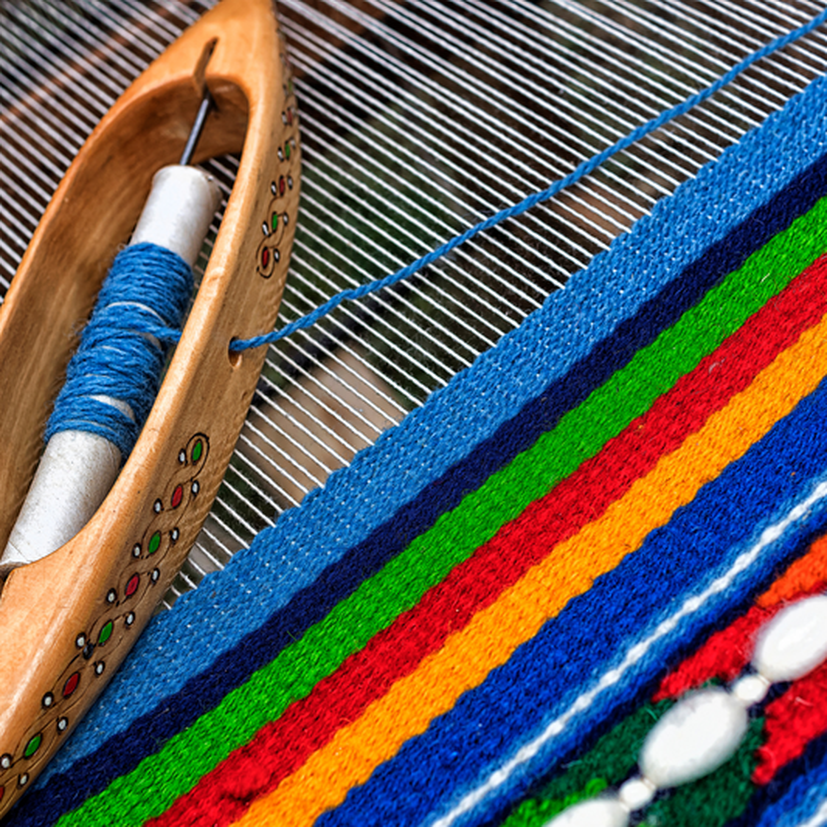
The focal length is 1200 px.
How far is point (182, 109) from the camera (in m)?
0.317
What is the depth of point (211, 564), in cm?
27.8
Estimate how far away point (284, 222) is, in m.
0.307
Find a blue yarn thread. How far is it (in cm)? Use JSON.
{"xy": [123, 346], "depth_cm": 27.5}
